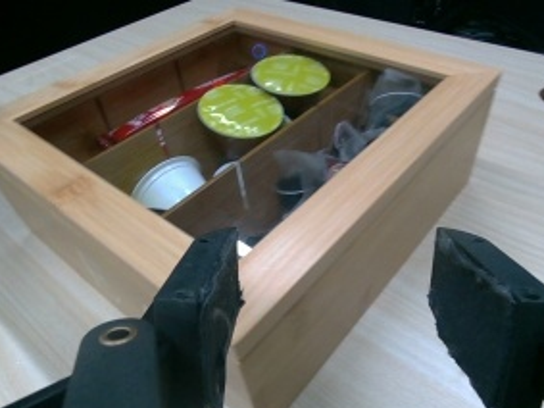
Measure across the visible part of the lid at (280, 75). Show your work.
Actual size ≈ 5.4 cm
Edge pixels: (250, 75), (329, 75)
Size in pixels = 329 - 250 = 79 px
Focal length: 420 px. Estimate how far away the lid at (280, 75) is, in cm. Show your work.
Distance = focal length · actual size / size in pixels = 420 · 5.4 / 79 = 28.7 cm
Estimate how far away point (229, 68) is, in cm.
36.3
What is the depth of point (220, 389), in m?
0.08
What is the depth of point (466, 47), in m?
0.48
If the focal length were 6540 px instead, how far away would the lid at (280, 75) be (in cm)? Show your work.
Distance = focal length · actual size / size in pixels = 6540 · 5.4 / 79 = 447.0 cm
